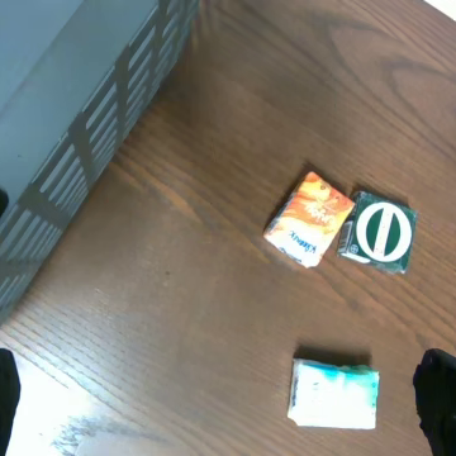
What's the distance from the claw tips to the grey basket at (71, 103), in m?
0.135
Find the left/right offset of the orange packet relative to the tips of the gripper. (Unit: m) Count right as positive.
+0.082
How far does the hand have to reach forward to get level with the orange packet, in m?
0.262
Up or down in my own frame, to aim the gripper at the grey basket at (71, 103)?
up
